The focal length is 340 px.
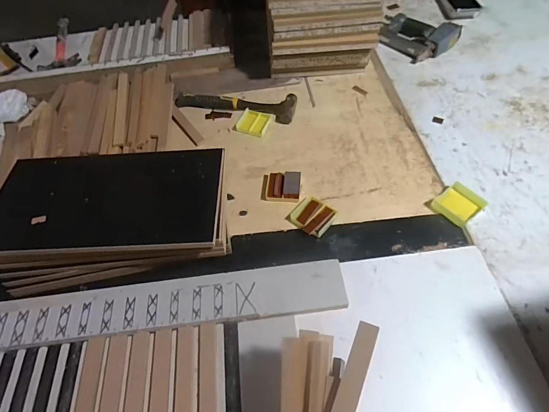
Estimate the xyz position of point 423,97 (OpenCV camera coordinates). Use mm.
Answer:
(334, -244, 762)

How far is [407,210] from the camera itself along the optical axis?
1.994 ft

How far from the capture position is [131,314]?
48.0 centimetres

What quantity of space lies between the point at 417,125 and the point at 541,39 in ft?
1.496

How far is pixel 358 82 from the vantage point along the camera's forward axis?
2.675 feet

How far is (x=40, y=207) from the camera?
21.70 inches

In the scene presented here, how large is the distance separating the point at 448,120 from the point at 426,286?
1.308ft

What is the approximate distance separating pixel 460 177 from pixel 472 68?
352 millimetres

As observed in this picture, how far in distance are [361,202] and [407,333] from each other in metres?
0.241

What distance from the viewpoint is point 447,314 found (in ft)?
1.579

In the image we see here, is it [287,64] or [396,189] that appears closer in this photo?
[396,189]

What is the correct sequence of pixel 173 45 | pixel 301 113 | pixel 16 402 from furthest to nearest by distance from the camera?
pixel 173 45 → pixel 301 113 → pixel 16 402

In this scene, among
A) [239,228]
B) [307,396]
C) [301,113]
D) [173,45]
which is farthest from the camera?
[173,45]

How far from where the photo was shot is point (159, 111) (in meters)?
0.764

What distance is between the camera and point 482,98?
753 mm

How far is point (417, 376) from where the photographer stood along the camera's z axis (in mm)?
446

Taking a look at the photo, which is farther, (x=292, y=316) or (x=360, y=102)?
(x=360, y=102)

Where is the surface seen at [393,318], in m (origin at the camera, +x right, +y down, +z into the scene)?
(0.169, 0.159, 0.483)

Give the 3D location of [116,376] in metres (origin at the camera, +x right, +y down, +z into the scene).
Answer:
(-0.210, 0.226, 0.450)

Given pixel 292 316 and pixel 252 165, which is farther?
pixel 252 165

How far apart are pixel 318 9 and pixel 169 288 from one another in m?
0.611

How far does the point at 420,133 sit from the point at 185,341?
1.956 ft

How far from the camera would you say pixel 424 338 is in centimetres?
46.7
